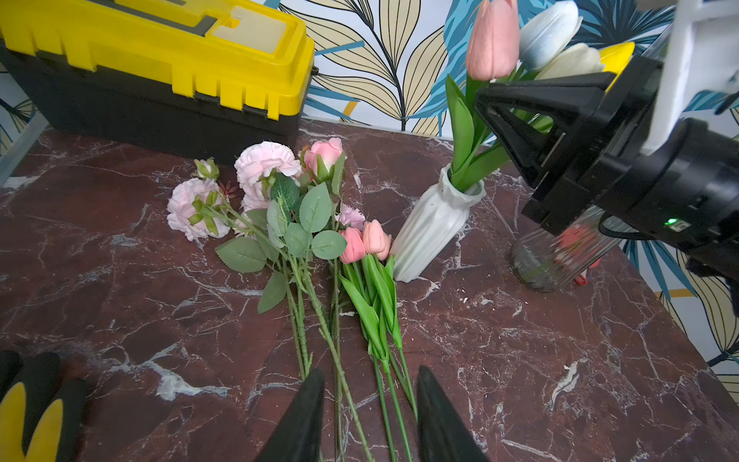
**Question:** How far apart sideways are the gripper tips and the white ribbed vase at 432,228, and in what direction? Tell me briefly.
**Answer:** Maybe 7.5 cm to the right.

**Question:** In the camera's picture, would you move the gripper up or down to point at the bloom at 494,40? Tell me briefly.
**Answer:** That's a move up.

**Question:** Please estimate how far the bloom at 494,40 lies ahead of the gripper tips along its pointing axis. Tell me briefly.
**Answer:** Around 14.4 cm to go.

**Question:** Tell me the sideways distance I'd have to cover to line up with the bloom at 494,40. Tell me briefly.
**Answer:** My estimate is 8.4 cm to the right.

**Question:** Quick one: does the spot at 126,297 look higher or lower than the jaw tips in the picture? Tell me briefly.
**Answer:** In the picture, the spot at 126,297 appears higher than the jaw tips.

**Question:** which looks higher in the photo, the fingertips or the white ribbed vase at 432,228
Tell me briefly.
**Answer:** In the photo, the white ribbed vase at 432,228 appears higher than the fingertips.

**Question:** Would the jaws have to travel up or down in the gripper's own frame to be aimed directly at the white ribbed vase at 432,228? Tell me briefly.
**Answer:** Move down.

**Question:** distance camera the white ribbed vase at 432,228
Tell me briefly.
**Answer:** Roughly 30.4 cm from the viewpoint.

